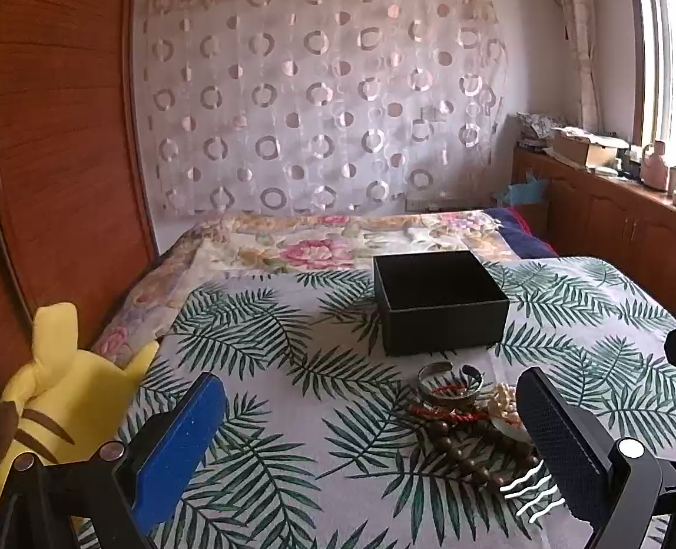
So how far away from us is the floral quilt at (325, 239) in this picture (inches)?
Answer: Approx. 55.0 in.
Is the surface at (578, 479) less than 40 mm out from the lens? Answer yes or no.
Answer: No.
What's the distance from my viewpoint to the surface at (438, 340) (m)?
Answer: Approx. 0.354 m.
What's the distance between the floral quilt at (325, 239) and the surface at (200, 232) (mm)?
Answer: Approx. 514 mm.
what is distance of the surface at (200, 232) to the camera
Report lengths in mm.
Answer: Approx. 1397 mm.
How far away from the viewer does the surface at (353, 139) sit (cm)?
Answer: Approx. 207.8 cm.
